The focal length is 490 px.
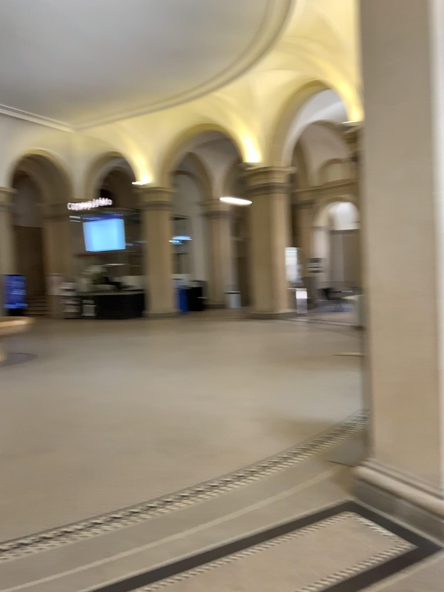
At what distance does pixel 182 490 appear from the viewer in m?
3.46

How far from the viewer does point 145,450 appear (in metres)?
4.26

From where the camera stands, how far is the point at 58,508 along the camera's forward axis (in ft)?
10.7

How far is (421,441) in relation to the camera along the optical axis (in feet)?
9.29

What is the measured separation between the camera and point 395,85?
2.86 meters

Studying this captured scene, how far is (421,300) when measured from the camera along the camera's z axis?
280 centimetres

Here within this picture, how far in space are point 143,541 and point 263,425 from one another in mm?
2120

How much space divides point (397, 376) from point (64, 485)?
248 cm

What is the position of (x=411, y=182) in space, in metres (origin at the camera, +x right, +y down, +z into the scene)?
(1.07, -0.63, 2.81)

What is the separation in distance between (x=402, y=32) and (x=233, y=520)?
9.90ft

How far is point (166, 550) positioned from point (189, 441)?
172 cm

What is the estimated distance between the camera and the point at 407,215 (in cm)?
285

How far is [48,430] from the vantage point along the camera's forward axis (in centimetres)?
489

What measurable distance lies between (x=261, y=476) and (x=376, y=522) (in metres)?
0.95

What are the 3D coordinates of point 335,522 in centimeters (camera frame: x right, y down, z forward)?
(67, 135, 292)

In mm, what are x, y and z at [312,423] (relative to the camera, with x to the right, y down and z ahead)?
(862, 1244, 4766)

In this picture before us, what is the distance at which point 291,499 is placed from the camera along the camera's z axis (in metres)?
3.23
